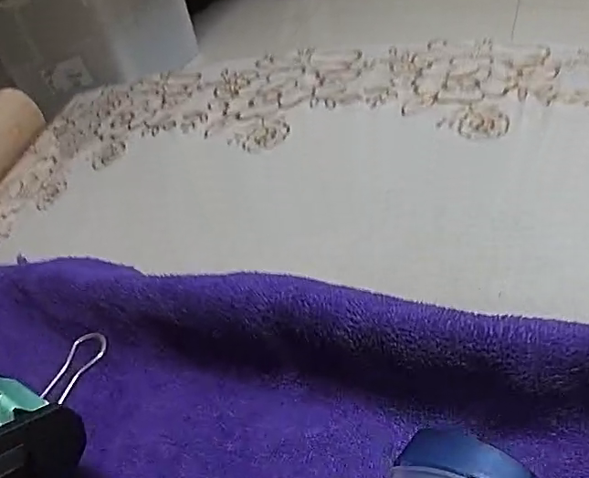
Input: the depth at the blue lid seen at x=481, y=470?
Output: 96 millimetres.
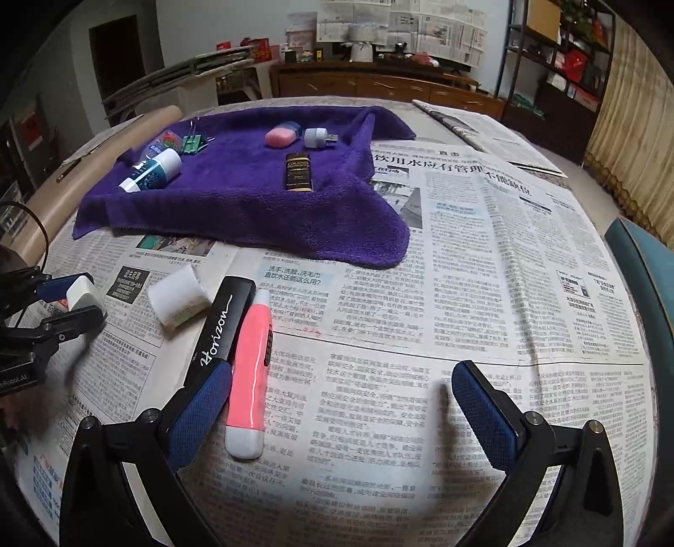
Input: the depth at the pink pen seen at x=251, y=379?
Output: 108 millimetres.
